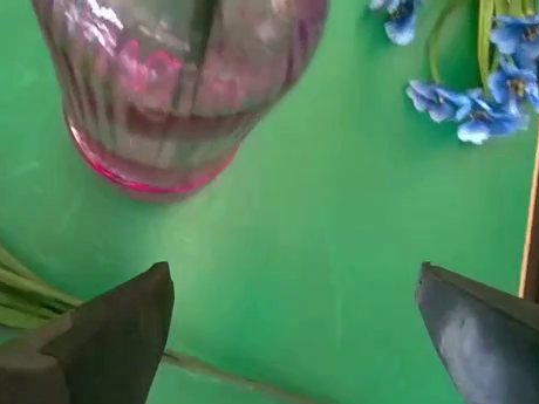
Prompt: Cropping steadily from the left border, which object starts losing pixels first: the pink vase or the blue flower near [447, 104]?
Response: The pink vase.

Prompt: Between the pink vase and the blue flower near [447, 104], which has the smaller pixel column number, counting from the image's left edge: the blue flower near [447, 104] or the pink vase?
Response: The pink vase.

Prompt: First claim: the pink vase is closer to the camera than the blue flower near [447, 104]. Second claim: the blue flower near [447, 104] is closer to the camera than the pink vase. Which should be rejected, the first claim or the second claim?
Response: The second claim.

